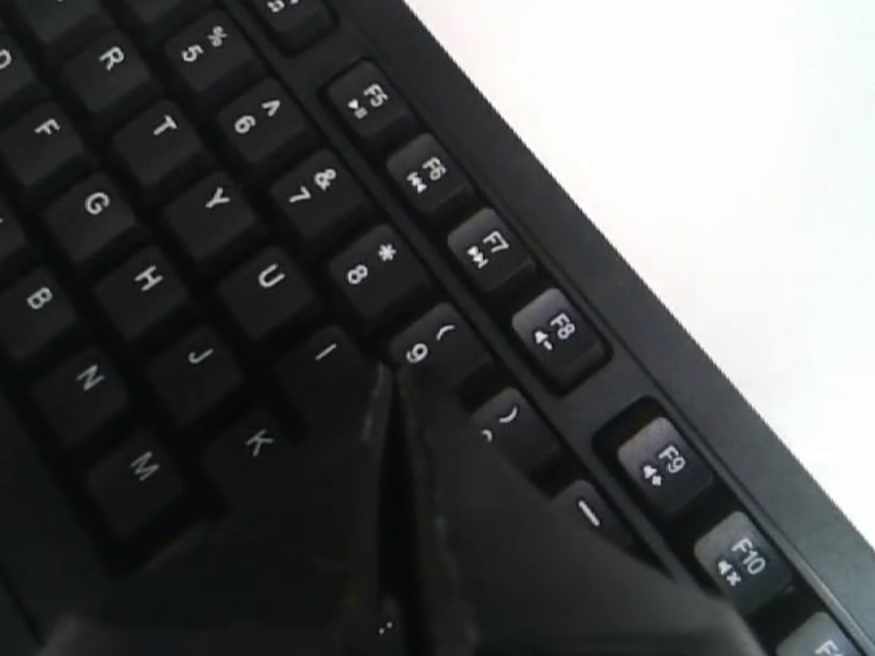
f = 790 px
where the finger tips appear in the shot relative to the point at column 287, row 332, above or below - Below
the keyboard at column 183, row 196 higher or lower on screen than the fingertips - Higher
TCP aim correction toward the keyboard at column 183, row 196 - Left by 1.6in; up by 1.1in
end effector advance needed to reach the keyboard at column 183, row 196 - 1.8in
